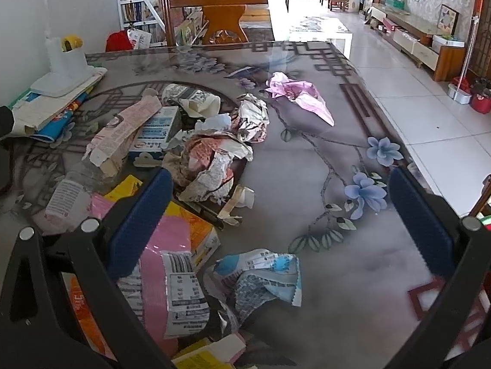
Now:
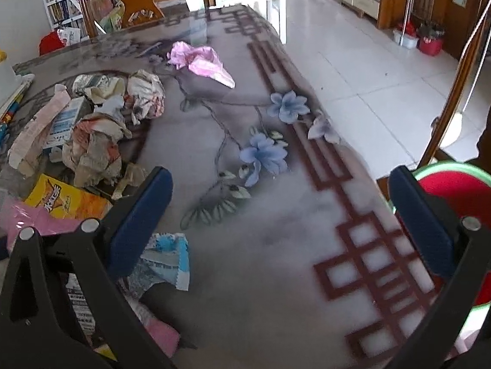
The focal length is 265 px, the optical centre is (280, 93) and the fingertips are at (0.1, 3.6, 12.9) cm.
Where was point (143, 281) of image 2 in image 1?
[252, 298]
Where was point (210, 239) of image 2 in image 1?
[318, 264]
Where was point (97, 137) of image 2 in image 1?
[221, 156]
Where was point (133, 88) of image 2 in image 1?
[245, 111]
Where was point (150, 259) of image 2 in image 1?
[265, 278]
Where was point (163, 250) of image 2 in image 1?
[276, 269]
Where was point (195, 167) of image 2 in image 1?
[301, 196]
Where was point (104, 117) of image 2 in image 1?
[228, 137]
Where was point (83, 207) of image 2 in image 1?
[179, 221]
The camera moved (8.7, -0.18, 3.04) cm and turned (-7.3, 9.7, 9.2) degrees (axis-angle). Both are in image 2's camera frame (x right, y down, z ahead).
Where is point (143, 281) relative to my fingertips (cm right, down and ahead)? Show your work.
Match in image 1: (252, 298)
Lens distortion: too large to triangulate
Depth ≈ 16.1 cm
Right of the camera ≈ -11.7 cm
Down from the camera ≈ 16.0 cm
Offset = (right, down, depth) − fingertips = (-11.7, 16.0, 16.1) − (0.1, 3.6, 12.9) = (-11.8, 12.4, 3.2) cm
Would the fingertips close on that exact spot? no
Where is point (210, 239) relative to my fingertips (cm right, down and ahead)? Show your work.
Match in image 1: (318, 264)
Lens distortion: too large to triangulate
Depth ≈ 21.0 cm
Right of the camera ≈ -6.4 cm
Down from the camera ≈ 13.4 cm
Offset = (right, down, depth) − fingertips = (-6.4, 13.4, 21.0) − (0.1, 3.6, 12.9) = (-6.5, 9.8, 8.1) cm
Would the fingertips close on that exact spot? no
